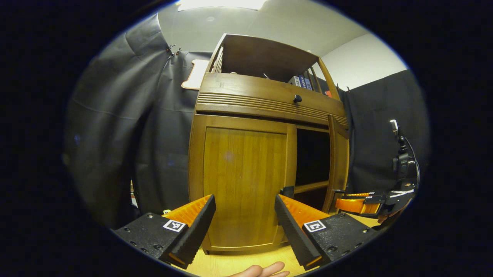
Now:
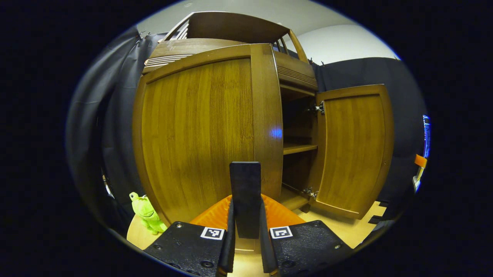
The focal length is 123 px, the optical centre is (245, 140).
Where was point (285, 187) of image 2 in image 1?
hidden
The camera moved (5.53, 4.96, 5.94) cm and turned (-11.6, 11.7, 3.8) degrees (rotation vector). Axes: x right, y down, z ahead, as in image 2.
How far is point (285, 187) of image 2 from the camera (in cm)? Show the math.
In image 1: hidden, so can't triangulate
Depth by eye: about 58.6 cm
